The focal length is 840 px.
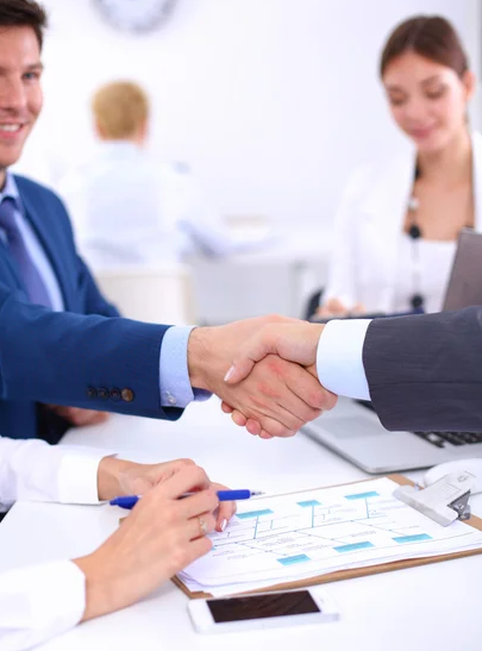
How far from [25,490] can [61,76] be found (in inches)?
181

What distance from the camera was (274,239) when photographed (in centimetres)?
446

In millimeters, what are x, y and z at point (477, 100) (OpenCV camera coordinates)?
(1389, -1319, 4914)

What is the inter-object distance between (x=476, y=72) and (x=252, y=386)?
402 cm

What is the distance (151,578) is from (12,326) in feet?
2.28

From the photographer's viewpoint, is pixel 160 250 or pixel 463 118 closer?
pixel 463 118

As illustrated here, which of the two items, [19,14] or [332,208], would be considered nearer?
[19,14]

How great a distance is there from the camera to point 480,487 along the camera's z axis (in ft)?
3.80

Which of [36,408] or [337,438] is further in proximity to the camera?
[36,408]

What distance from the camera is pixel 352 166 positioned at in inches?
216

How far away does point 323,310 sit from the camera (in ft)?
7.97

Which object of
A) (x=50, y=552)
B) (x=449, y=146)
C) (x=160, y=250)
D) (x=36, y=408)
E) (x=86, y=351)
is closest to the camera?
(x=50, y=552)

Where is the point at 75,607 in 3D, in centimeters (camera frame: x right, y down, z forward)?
(-16, 28, 83)

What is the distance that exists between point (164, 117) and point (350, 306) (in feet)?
10.3

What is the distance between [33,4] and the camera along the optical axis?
1.84m

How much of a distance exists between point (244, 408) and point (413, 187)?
1488mm

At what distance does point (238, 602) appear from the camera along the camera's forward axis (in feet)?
2.81

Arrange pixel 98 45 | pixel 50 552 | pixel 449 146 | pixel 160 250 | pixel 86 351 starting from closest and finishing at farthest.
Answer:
pixel 50 552, pixel 86 351, pixel 449 146, pixel 160 250, pixel 98 45

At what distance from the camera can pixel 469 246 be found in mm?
1507

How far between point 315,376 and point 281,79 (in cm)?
431

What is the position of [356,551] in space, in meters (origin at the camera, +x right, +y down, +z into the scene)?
(0.13, 0.26, 0.96)

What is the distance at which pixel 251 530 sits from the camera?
1.04m

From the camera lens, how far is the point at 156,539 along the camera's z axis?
903 mm
